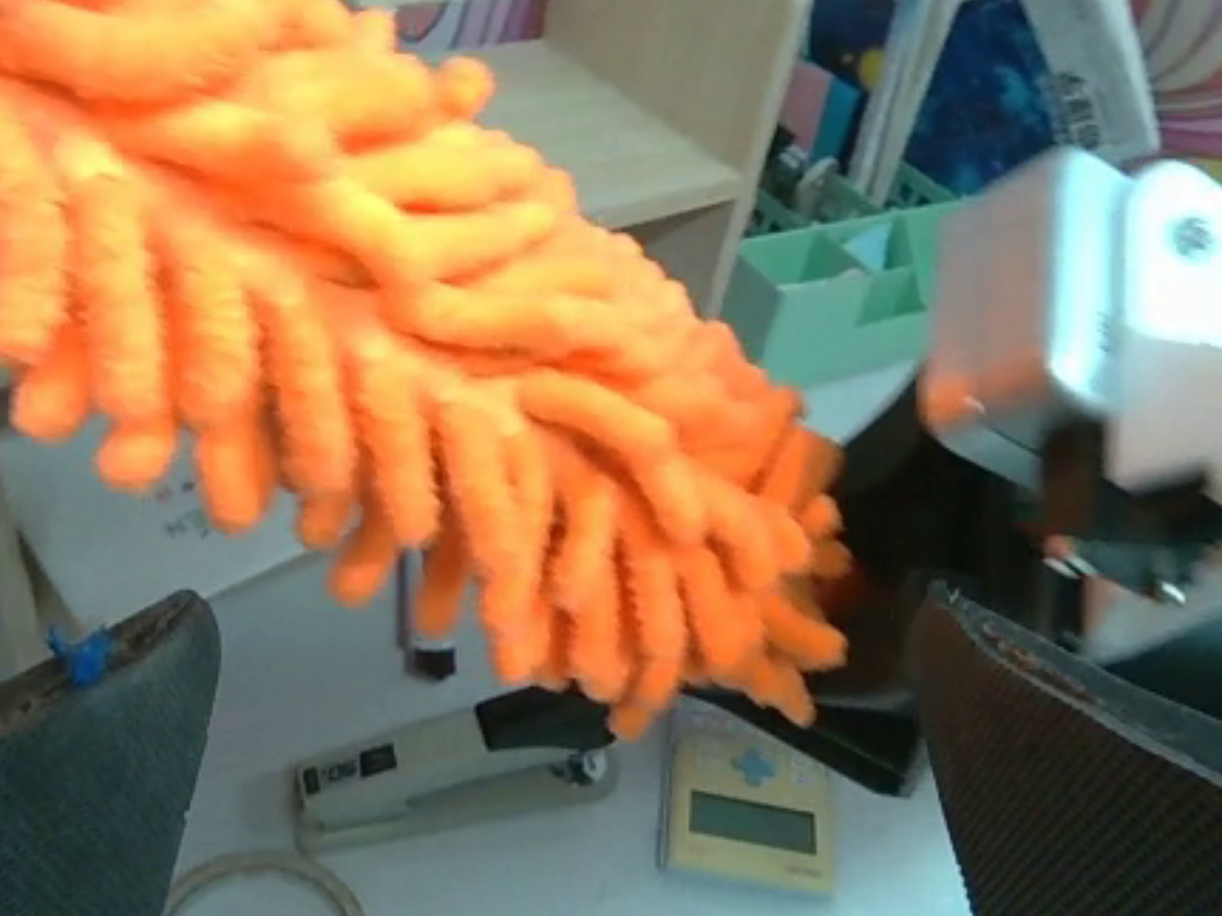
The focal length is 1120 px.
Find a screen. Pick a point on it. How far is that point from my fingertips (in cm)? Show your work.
Where the fingertips would meet: at (563, 614), depth ~ 14.9 cm
Screen: at (752, 818), depth ~ 51.8 cm
Ahead = object depth - fingertip depth = 51.8 - 14.9 = 36.9 cm
Right of the fingertips ~ 8.4 cm
Down from the fingertips ~ 13.9 cm
Total distance = sqrt(ahead**2 + right**2 + down**2) = sqrt(36.9**2 + 8.4**2 + 13.9**2) = 40.3 cm
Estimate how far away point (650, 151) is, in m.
0.479
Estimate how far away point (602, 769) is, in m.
0.529
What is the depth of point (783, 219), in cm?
81.6
